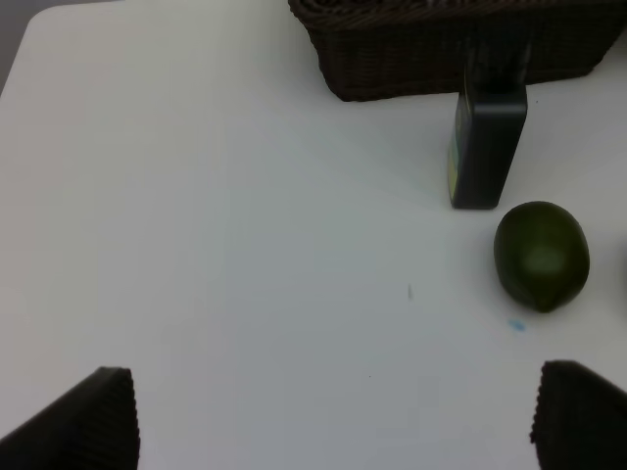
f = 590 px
How far sideways must you move the gripper to be aligned with the green fruit, in m? Leave out the unit. Count right as positive.
0.136
From the tips of the fingers, how far forward along the approach axis is the bottle, in m? Leave out the unit.
0.266
Left or right of the claw is the bottle?
right
Aligning with the dark basket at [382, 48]. Lateral correction? Vertical correction, in m? Leave out the unit. Count right and down as positive.
(0.048, -0.030)
